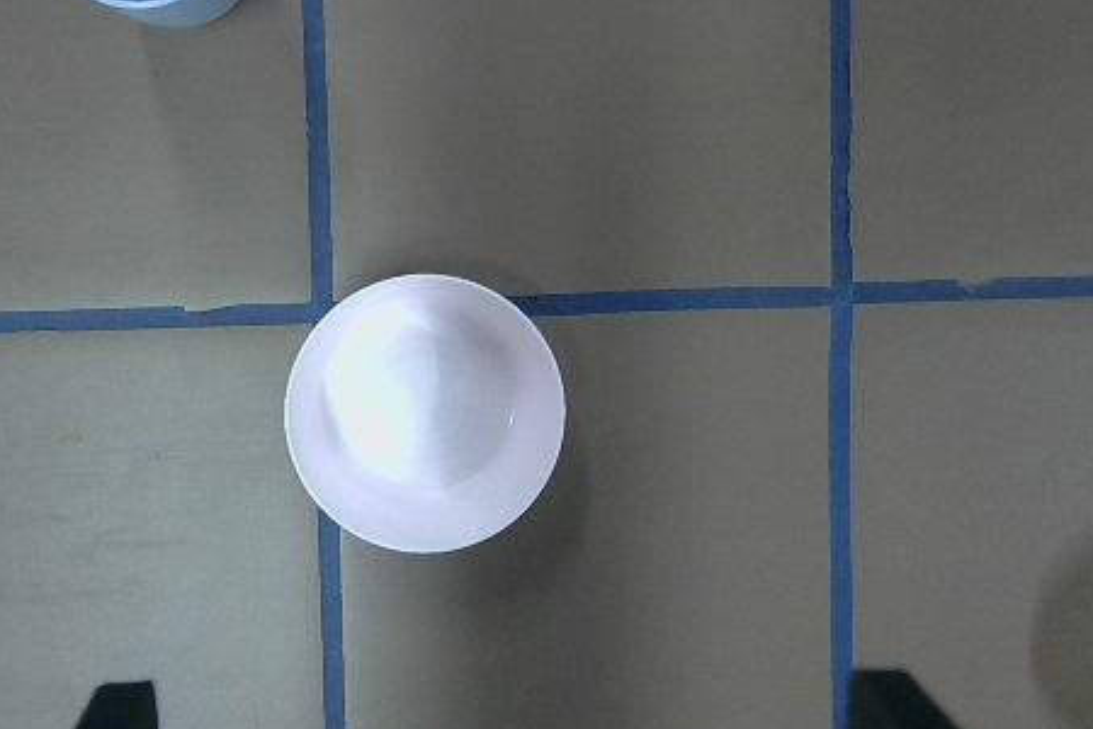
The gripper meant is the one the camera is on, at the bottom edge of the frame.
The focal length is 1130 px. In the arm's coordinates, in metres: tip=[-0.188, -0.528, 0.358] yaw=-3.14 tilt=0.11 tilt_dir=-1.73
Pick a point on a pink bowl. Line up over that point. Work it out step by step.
Pink bowl: at (426, 414)
Going straight down, the gripper lands at: (428, 417)
Offset right in the image ≈ -0.001 m
Offset up in the image ≈ 0.002 m
Image right, in the arm's axes = (cos(yaw), sin(yaw)) = (cos(-3.14), sin(-3.14)) = (-1.000, -0.002)
Image up, in the arm's axes = (-sin(yaw), cos(yaw)) = (0.002, -1.000)
Move = offset right * image right + offset up * image up = -0.001 * (-1.000, -0.002) + 0.002 * (0.002, -1.000) = (0.001, -0.002) m
New position = tip + move = (-0.188, -0.528) + (0.001, -0.002) = (-0.187, -0.530) m
Distance to move = sqrt(0.001^2 + (-0.002)^2) = 0.002 m
Lined up already (within 0.02 m)? 0.002 < 0.02, so yes
